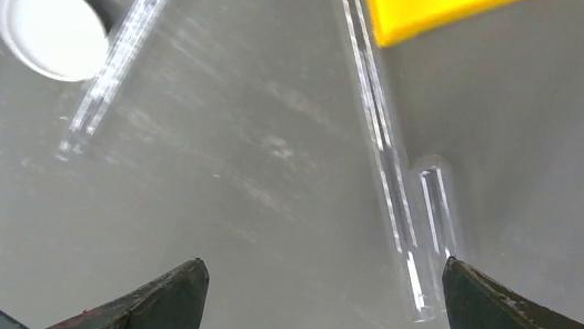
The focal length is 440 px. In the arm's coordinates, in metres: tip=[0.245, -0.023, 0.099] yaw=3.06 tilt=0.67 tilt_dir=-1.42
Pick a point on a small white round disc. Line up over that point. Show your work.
Small white round disc: pixel (50, 28)
Where the gripper would land: (357, 212)
Error right in the picture ≈ -0.166 m
Error up in the picture ≈ 0.097 m
Picture right, in the arm's axes = (cos(yaw), sin(yaw)) = (cos(3.06), sin(3.06)) = (-0.997, 0.082)
Picture up, in the arm's axes = (-sin(yaw), cos(yaw)) = (-0.082, -0.997)
Move = error right × picture right + error up × picture up = -0.166 × (-0.997, 0.082) + 0.097 × (-0.082, -0.997) = (0.158, -0.110) m
Goal = tip + move = (0.245, -0.023) + (0.158, -0.110) = (0.403, -0.133) m
Length of the move = √(0.158² + (-0.110)²) = 0.193 m
Lined up before the move (within 0.02 m)? 0.193 ≥ 0.02, so no
